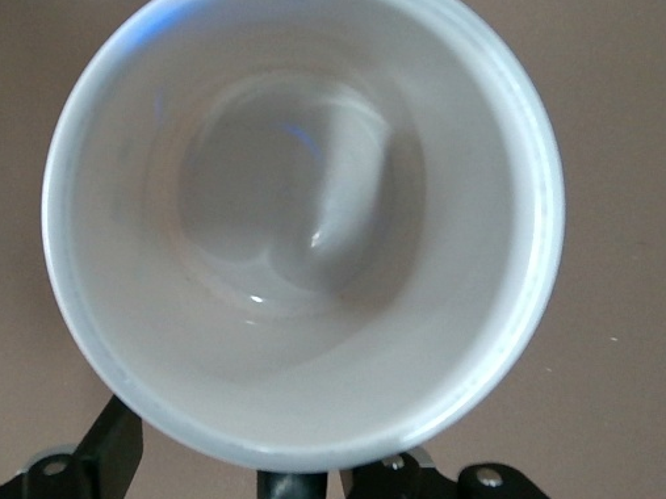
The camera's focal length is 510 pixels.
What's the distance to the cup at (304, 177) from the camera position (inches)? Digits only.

7.0

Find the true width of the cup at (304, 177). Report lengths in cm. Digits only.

9.4

